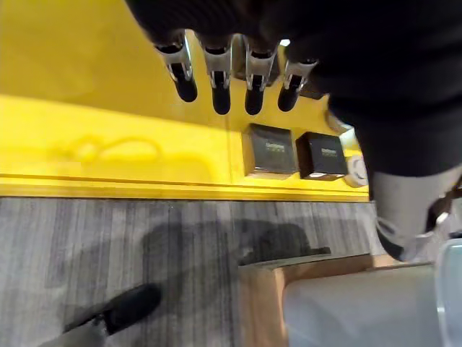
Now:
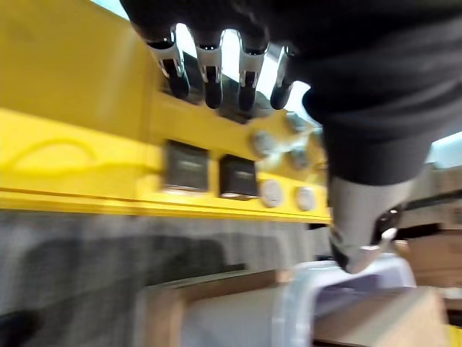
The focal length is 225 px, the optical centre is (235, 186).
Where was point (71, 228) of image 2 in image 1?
[174, 214]
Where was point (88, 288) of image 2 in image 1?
[193, 265]
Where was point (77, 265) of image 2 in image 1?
[183, 246]
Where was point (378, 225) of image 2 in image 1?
on the gripper
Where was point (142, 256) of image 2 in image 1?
[233, 238]
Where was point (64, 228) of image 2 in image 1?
[169, 215]
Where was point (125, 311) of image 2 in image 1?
[225, 287]
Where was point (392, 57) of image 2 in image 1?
on the gripper
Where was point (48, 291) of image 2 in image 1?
[164, 268]
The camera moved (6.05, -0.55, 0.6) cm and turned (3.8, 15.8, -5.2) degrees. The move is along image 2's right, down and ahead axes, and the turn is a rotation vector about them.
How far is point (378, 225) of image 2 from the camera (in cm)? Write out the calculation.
Match in image 1: it moves with the camera, so can't triangulate
Estimated depth ≈ 13.6 cm
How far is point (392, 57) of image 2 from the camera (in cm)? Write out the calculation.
Match in image 1: it moves with the camera, so can't triangulate
Estimated depth ≈ 4.9 cm
